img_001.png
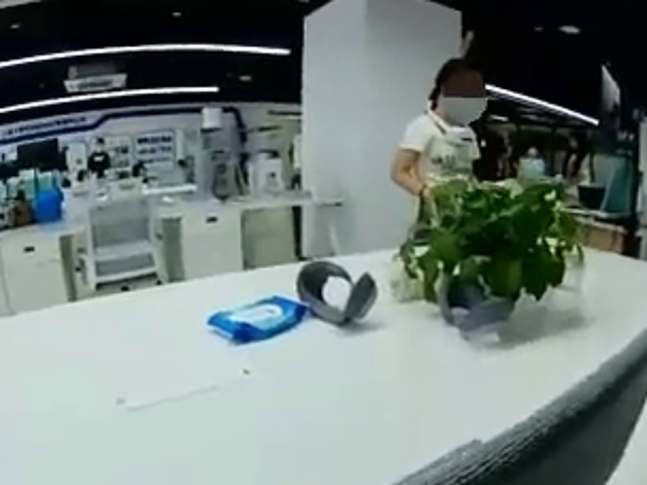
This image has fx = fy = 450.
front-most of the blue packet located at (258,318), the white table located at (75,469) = white table
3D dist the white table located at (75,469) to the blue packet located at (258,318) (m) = 0.47
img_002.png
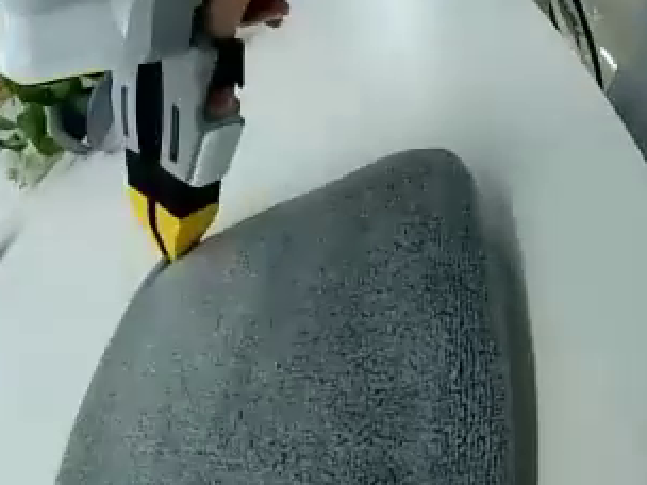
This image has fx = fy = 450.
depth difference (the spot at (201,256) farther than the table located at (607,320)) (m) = 0.08
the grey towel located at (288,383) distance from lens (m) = 0.14
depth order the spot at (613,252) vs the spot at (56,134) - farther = spot at (56,134)
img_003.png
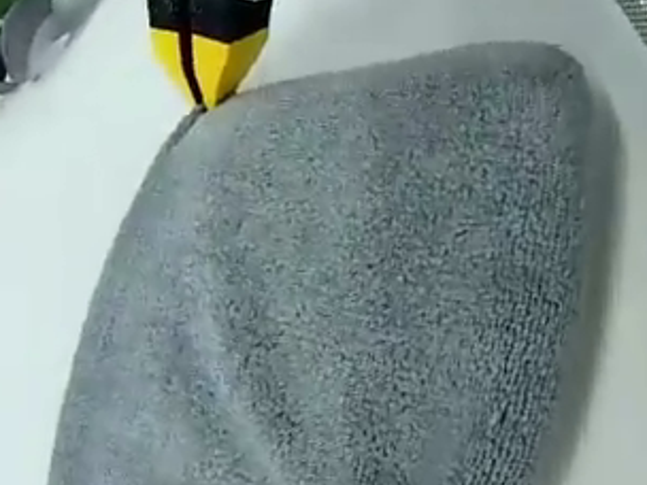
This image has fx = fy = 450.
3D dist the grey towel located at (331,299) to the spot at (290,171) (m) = 0.05
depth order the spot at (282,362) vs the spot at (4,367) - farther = spot at (4,367)
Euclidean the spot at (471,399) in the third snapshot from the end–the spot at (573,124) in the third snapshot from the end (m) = 5.23
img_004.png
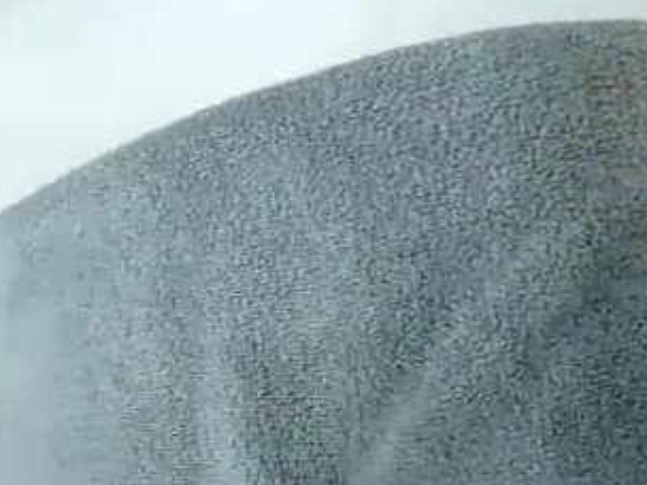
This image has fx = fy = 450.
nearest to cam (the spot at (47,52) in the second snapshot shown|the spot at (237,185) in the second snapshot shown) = spot at (47,52) in the second snapshot shown
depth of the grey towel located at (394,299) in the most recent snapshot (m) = 0.12
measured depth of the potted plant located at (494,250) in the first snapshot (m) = 0.82
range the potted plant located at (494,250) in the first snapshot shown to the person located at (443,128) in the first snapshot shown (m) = 1.19
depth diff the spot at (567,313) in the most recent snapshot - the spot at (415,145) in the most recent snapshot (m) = -0.03
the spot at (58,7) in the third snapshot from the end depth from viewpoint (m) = 0.11
